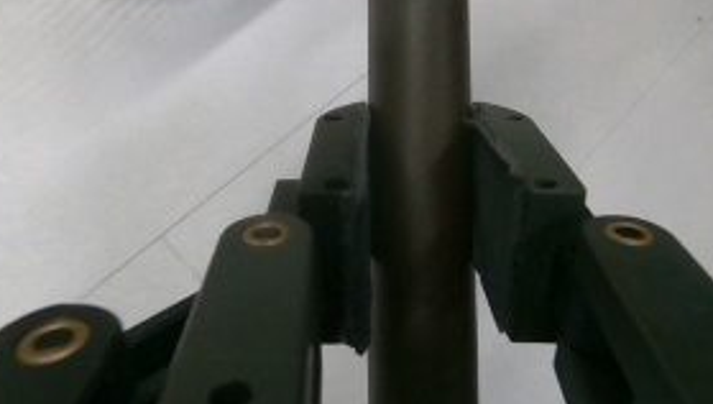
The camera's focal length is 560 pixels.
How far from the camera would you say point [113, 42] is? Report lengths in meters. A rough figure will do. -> 0.24 metres
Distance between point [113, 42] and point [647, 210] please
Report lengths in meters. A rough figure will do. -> 0.23 metres
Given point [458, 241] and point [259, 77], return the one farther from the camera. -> point [259, 77]
